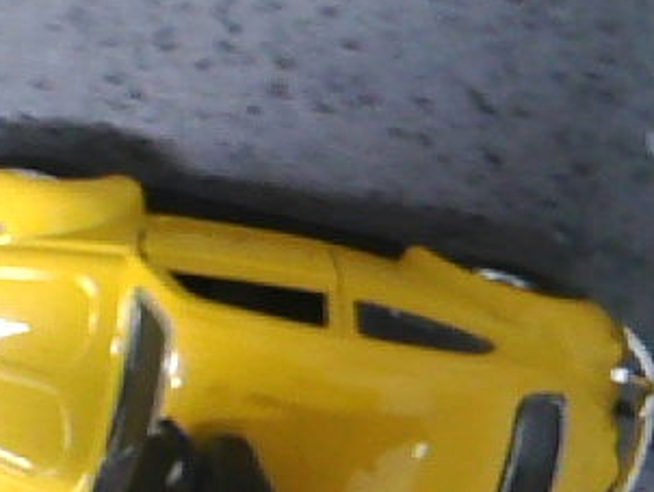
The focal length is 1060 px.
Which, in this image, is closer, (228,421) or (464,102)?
(228,421)

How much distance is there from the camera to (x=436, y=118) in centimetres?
15.9

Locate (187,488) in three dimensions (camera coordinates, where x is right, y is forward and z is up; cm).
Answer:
(-1.3, 10.0, -2.3)

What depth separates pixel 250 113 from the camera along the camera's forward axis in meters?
0.156

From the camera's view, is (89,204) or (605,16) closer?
(89,204)

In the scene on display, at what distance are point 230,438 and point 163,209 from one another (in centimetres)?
5.3

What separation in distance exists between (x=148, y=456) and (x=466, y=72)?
8.0 centimetres

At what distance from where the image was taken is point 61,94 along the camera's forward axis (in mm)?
152

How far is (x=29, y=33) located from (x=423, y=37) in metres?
0.057

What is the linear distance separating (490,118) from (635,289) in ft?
0.115

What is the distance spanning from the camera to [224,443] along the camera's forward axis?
110 mm

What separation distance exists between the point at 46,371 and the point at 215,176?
0.044 metres

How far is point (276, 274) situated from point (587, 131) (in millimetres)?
58

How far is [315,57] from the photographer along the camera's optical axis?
6.11 inches

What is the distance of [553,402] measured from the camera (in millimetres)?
138

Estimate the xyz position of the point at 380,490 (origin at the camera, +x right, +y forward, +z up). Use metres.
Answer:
(0.006, 0.128, -0.029)

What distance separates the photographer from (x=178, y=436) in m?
0.113

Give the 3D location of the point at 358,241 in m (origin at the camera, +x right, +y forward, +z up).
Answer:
(0.005, 0.161, 0.001)

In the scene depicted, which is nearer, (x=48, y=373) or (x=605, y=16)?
(x=48, y=373)

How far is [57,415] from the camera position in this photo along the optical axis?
12.8cm

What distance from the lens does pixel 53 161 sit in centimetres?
15.4
